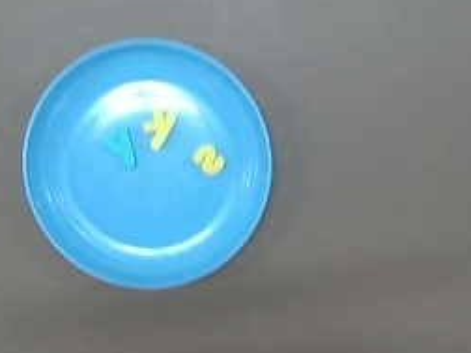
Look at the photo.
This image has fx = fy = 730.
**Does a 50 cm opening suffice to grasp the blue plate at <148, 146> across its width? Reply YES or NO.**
YES

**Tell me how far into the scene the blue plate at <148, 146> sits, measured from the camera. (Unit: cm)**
59.0 cm

